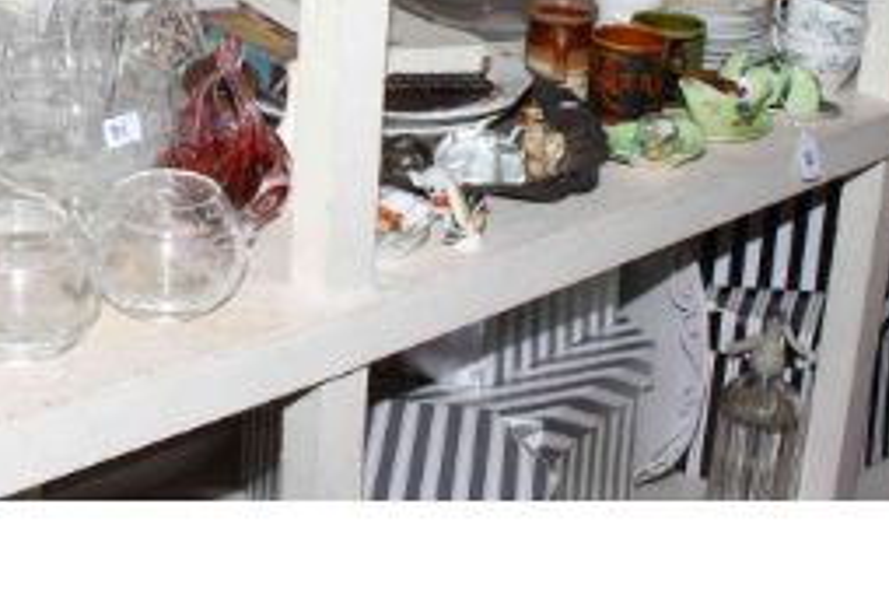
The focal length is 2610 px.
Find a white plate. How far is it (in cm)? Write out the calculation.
Location: (449, 117)
Opposite edges: (267, 117), (530, 82)
Size in the image = sqrt((530 - 267)^2 + (117 - 82)^2) = 265 px
Actual size: about 24.7 cm
Depth = focal length * actual size / size in the image = 2610 * 24.7 / 265 = 243.3 cm
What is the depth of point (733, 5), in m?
2.631
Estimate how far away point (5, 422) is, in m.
1.939
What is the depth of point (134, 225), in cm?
209.2
